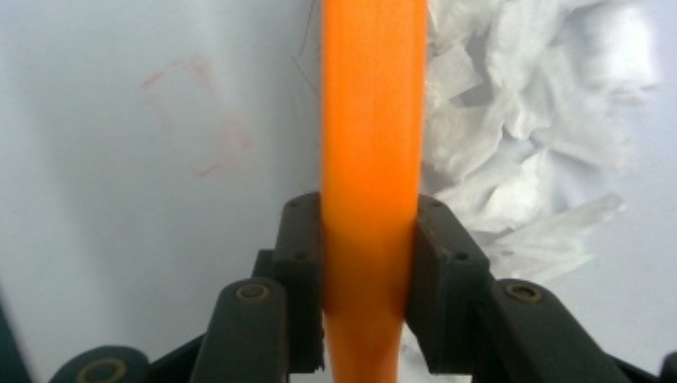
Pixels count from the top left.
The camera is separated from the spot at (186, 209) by 6in.
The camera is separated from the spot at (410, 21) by 3in.
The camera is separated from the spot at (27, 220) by 6in.
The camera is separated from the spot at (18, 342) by 6in.
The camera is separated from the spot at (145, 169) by 6in.
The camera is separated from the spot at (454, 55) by 6in.
